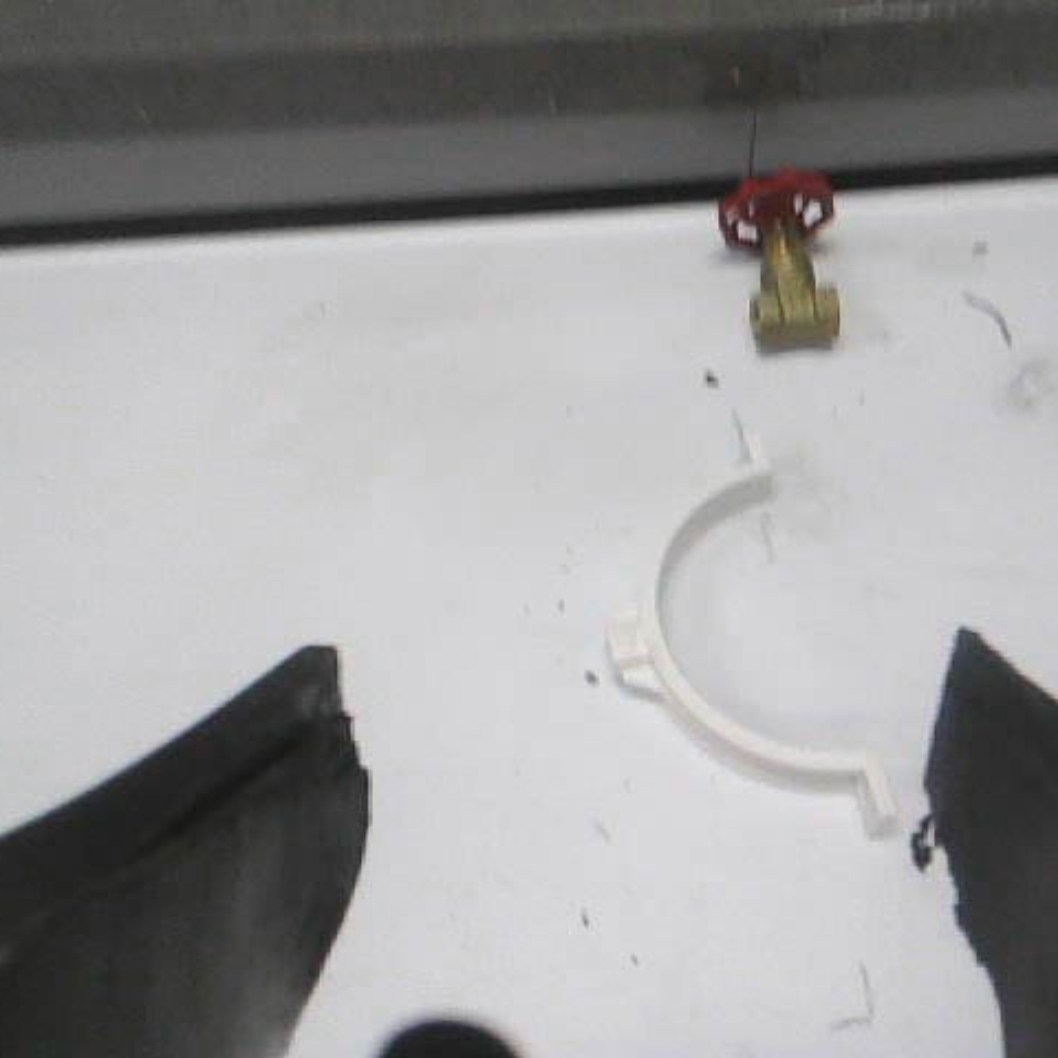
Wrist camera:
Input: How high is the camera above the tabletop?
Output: Around 0.328 m
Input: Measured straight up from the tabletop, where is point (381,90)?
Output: Around 0.068 m
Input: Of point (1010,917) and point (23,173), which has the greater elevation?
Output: Point (1010,917)
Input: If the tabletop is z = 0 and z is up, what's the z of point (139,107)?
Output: Around 0.066 m
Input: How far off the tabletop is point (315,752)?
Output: Around 0.235 m
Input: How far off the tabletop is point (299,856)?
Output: Around 0.233 m
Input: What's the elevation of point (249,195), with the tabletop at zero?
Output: Around 0.017 m
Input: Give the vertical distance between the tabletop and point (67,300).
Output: Around 0.000 m
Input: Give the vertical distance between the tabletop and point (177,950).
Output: Around 0.247 m
